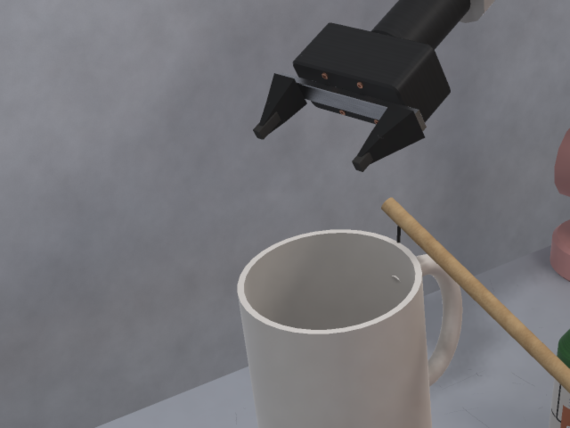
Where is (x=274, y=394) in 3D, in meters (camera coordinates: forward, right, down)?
(0.587, -0.005, 0.081)

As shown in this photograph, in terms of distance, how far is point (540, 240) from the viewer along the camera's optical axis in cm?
165.3

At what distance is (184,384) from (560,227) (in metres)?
0.419

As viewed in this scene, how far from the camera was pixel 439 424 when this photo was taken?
1076mm

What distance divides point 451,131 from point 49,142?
513 mm

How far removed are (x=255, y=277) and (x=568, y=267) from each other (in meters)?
0.741

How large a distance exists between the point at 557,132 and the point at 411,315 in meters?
1.072

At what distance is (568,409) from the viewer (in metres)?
0.988

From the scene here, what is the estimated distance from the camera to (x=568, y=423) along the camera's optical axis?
99.2 centimetres

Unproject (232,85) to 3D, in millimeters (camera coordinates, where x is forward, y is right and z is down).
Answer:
(1257, -51, -124)

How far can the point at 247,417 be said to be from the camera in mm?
1083

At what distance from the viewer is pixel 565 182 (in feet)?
4.195

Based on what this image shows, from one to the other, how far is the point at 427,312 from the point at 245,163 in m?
0.235

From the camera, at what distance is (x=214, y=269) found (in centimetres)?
132.6

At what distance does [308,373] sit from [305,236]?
0.081 metres

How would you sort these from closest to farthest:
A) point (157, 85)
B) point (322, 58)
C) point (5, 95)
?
point (322, 58)
point (5, 95)
point (157, 85)

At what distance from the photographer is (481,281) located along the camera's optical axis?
51.19 inches

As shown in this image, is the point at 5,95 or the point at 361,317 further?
the point at 5,95

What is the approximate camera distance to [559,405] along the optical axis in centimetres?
99.6

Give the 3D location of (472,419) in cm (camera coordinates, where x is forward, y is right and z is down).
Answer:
(108.3, 15.6, 17.0)

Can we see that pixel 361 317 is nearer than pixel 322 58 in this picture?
Yes

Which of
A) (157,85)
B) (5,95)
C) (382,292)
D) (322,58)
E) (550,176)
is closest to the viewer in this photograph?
(382,292)

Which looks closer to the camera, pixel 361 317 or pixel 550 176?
pixel 361 317
